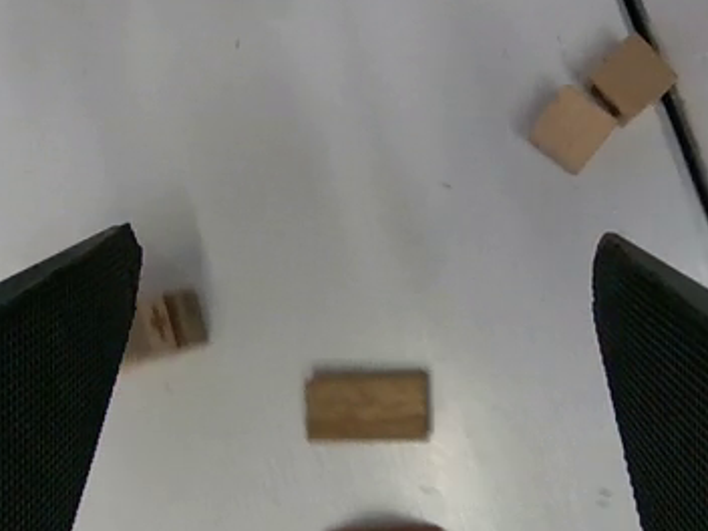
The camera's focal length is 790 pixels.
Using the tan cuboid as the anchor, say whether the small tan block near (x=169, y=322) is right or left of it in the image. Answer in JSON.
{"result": "left"}
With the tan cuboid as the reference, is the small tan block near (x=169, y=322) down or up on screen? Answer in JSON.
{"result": "up"}
